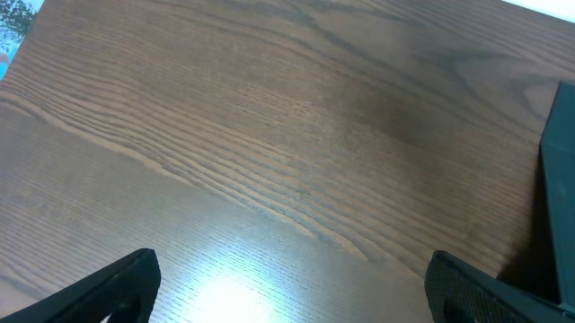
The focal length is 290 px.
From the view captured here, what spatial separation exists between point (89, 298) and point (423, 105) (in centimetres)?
36.0

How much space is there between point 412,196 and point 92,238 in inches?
15.02

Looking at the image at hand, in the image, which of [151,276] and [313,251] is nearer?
[151,276]

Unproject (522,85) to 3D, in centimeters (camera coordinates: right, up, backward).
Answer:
(27.5, 9.1, -34.1)

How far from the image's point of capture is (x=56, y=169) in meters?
0.361

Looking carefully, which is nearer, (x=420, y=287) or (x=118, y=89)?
(x=420, y=287)

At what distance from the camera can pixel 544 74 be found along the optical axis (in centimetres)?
34.1

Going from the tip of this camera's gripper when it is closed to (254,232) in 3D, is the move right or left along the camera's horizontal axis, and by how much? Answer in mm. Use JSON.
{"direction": "left", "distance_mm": 39}

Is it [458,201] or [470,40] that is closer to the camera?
[458,201]

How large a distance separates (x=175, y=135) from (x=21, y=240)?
0.227 m

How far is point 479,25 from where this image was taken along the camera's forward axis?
1.162ft

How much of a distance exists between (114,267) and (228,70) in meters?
0.323

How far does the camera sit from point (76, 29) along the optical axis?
386 millimetres

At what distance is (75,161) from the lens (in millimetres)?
361

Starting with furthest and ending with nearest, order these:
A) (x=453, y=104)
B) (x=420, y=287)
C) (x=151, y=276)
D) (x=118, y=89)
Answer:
(x=118, y=89)
(x=453, y=104)
(x=420, y=287)
(x=151, y=276)

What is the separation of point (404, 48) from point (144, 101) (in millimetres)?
331

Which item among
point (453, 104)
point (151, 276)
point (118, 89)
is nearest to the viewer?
point (151, 276)

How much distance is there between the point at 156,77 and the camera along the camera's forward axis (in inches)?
14.54

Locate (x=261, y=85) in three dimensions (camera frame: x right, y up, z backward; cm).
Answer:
(-3.4, 9.5, -36.0)

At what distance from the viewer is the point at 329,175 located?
0.340 metres

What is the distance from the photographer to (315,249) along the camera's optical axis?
0.330 meters

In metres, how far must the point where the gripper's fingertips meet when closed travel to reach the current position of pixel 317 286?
0.254

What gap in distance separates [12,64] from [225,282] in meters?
0.403

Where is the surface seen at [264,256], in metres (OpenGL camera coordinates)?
(-0.029, -0.107, -0.332)

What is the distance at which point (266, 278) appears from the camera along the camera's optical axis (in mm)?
329

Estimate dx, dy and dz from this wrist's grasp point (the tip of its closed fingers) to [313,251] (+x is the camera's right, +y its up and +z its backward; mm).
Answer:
(27, -67, -235)

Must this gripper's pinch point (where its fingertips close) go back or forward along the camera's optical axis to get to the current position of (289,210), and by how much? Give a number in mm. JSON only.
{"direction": "forward", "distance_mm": 242}
